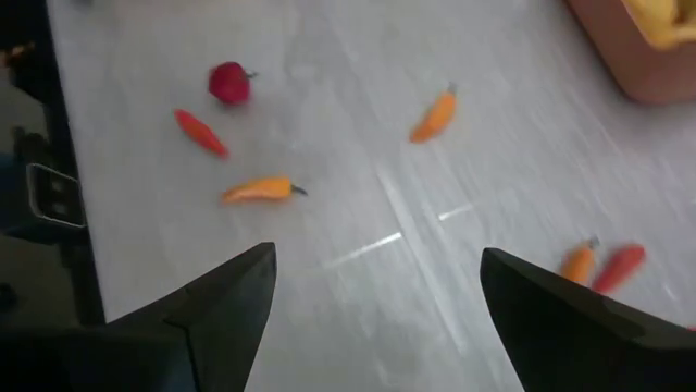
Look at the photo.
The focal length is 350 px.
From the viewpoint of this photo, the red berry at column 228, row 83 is 11.1 inches away.
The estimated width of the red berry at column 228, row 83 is 1.3 inches.
